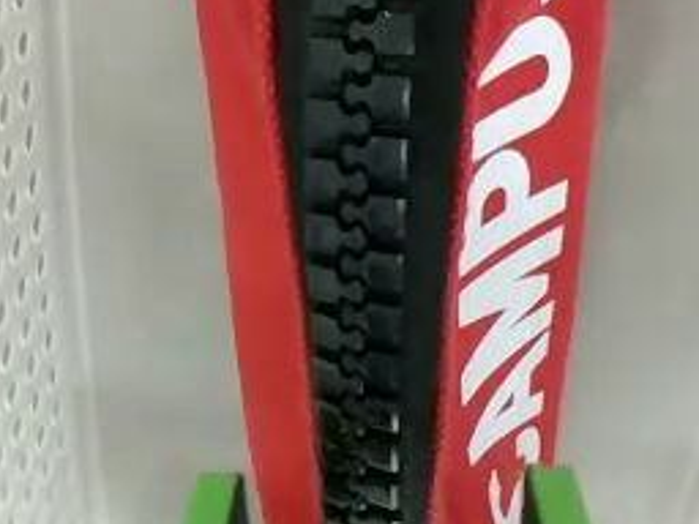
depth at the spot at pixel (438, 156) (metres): 0.129
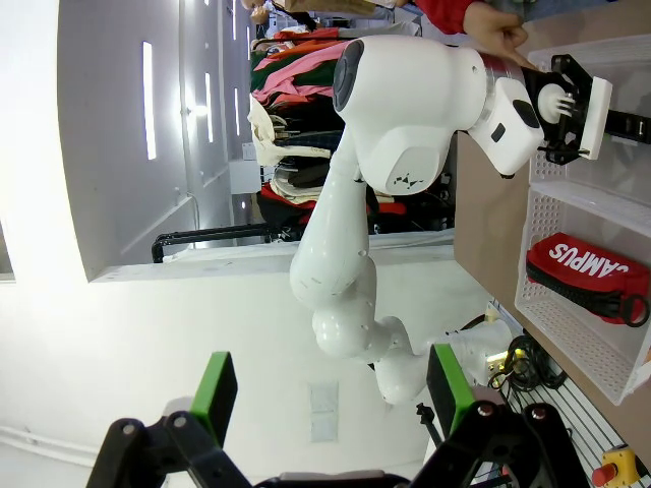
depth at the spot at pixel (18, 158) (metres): 1.416
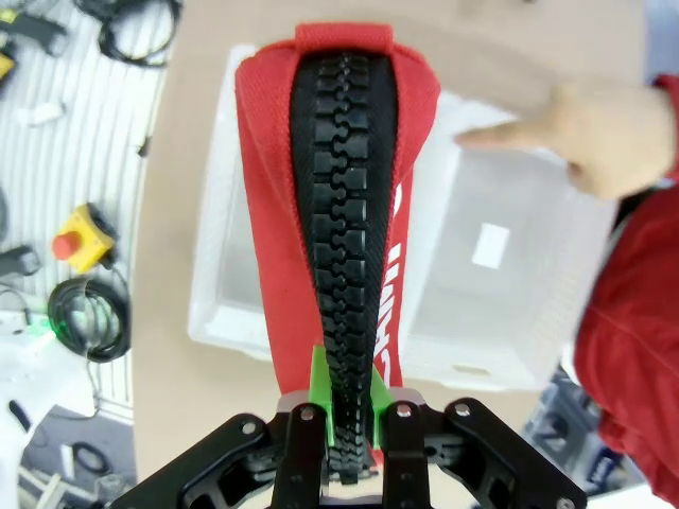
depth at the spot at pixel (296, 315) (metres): 0.149
